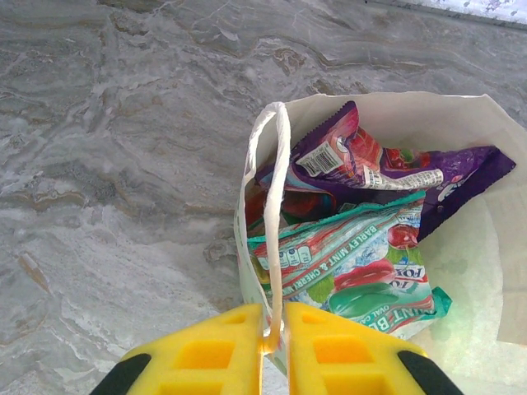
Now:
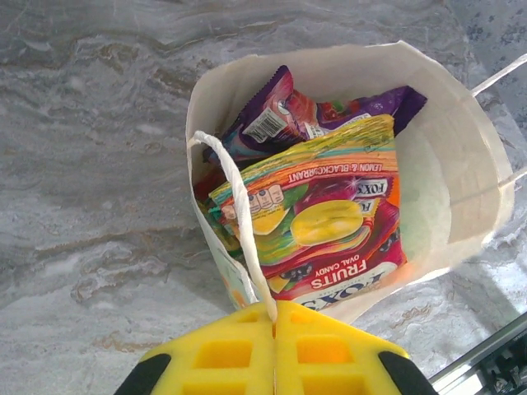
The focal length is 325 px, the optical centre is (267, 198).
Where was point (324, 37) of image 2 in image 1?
[467, 91]
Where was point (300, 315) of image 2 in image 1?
on the gripper
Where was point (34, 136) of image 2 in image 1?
[208, 108]
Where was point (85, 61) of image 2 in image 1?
[261, 57]
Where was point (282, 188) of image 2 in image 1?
moved
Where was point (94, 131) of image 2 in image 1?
[254, 118]
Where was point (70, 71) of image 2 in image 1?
[248, 62]
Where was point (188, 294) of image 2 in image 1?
hidden
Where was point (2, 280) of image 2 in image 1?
[155, 220]
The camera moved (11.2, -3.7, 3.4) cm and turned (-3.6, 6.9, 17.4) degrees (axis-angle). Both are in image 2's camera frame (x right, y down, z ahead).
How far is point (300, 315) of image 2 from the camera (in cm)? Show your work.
Match in image 1: it moves with the camera, so can't triangulate
Depth by eye ~ 8.0 cm
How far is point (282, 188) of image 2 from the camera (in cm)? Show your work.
Match in image 1: it moved, so can't triangulate
Depth by eye ~ 21.2 cm
